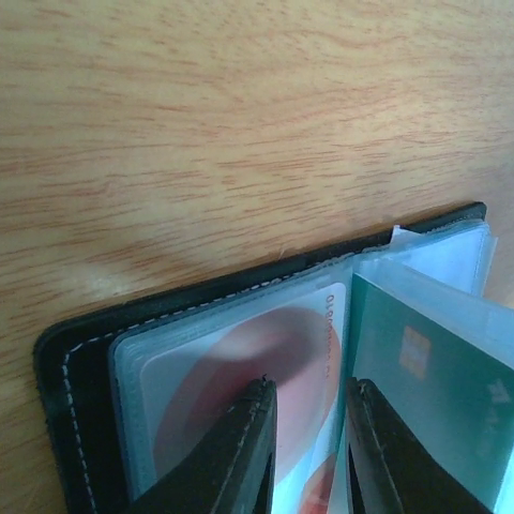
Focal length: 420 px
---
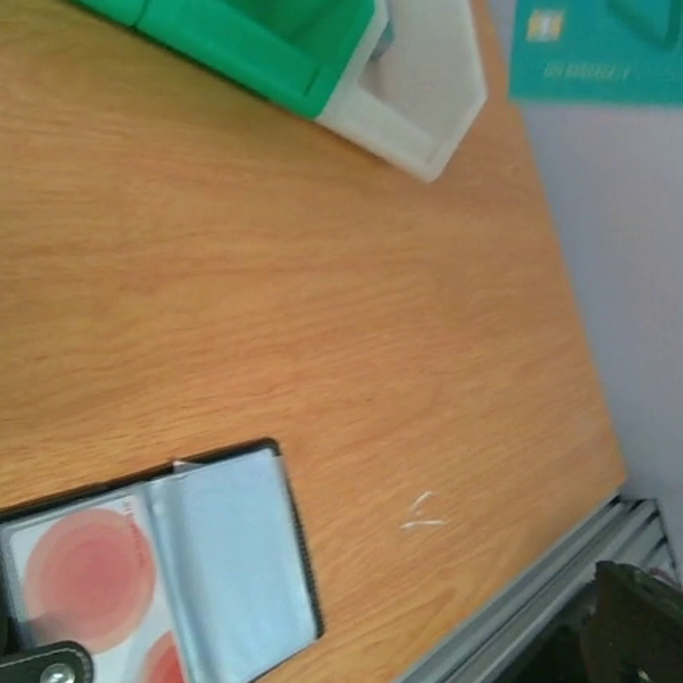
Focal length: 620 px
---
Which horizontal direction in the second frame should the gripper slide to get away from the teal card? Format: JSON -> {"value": "left"}
